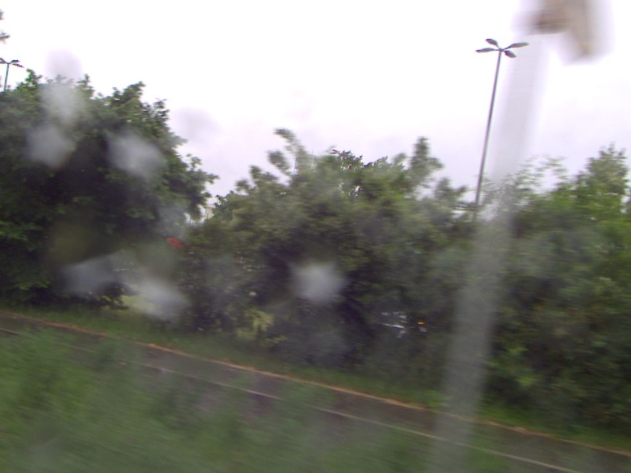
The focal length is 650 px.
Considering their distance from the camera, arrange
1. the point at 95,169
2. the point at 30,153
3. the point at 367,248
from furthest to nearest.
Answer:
1. the point at 95,169
2. the point at 30,153
3. the point at 367,248

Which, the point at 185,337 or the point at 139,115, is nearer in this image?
the point at 185,337

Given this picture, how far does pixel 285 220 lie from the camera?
1064 cm

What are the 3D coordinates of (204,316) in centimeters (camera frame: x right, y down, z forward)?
(-216, 149, 1247)

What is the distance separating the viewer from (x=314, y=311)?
1126cm

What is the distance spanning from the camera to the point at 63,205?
1380 centimetres

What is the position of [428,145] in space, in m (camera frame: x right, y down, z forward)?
(1.86, -1.47, 11.45)

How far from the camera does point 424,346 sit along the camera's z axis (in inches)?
416

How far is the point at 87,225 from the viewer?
43.2 feet

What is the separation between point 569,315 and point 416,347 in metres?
2.42

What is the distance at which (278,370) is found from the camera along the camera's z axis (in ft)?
33.3

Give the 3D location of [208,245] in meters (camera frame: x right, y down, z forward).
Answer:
(-2.15, 0.18, 12.98)

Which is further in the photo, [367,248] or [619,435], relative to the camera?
[367,248]

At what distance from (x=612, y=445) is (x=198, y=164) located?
425 inches

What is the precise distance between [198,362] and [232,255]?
3.43 metres

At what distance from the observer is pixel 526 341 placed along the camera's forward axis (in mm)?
9559

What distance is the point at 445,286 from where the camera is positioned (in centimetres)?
1040

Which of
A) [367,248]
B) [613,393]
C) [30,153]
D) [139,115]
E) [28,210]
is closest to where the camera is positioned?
[613,393]

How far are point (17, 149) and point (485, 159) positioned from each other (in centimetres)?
2186

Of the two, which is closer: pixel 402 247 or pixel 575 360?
pixel 575 360

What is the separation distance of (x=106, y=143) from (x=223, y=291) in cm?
378

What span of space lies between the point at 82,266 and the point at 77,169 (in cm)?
212

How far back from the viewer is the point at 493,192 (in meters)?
11.1
